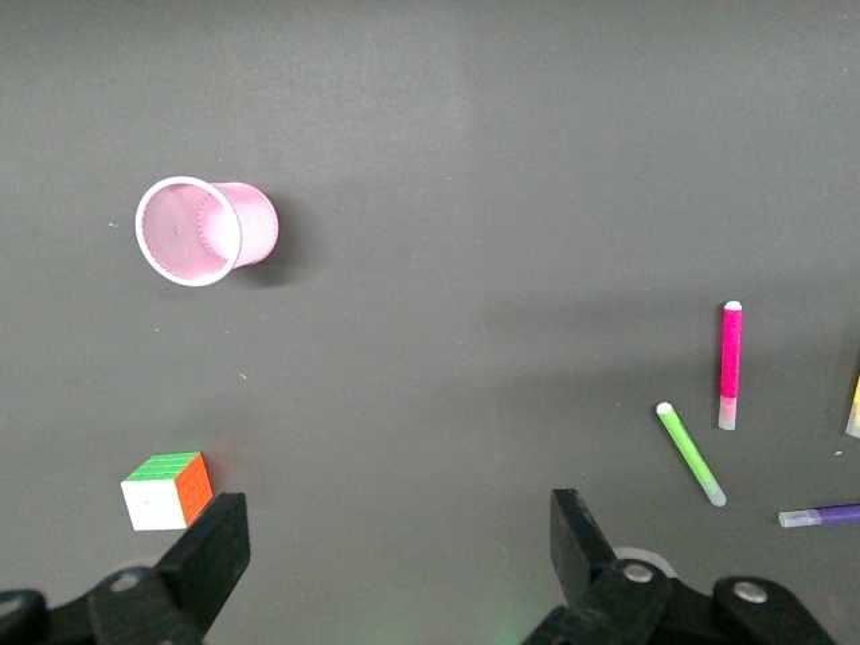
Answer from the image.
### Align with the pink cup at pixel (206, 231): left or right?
left

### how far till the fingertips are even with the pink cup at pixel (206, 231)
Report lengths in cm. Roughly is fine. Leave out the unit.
36

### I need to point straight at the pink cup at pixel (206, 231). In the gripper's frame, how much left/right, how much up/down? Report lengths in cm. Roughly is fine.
left: 22, then up: 13

